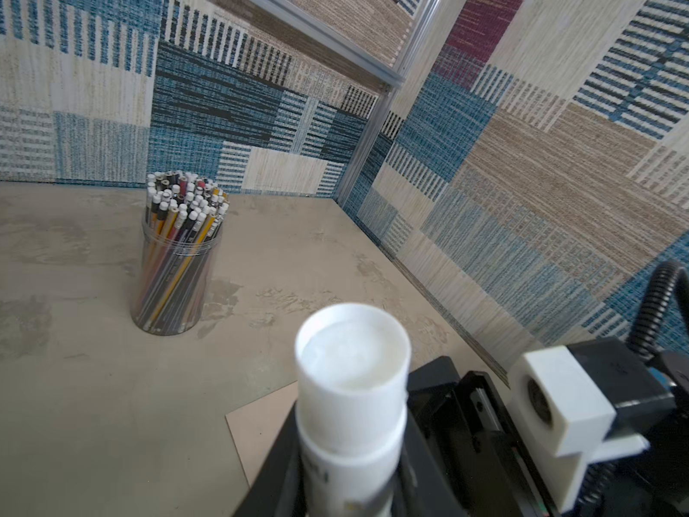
### What's the z-distance of the surface at [328, 188] from the camera?
roughly 94.6 centimetres

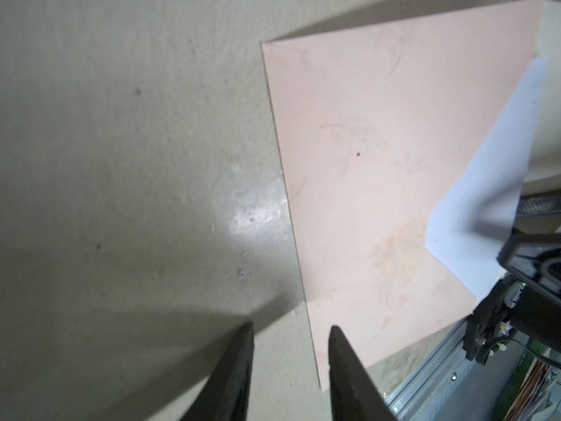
### What's the z-distance of the surface at [97, 271] from the camera?
roughly 6.5 centimetres

